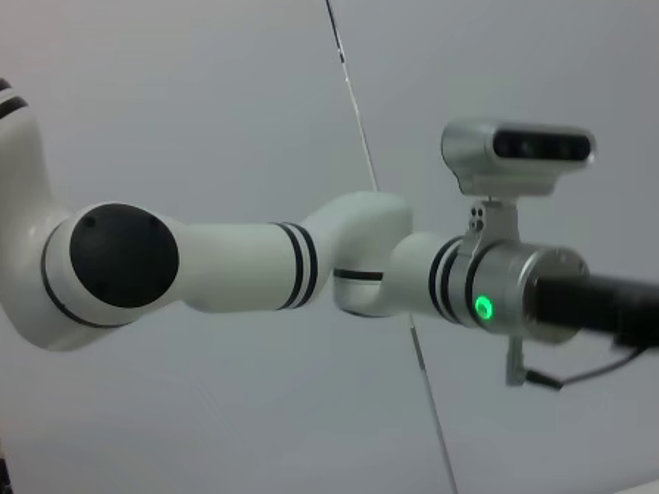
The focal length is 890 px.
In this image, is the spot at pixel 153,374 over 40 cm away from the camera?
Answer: Yes
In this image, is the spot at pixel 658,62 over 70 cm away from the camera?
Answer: Yes
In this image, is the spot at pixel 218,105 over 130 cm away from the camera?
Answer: No
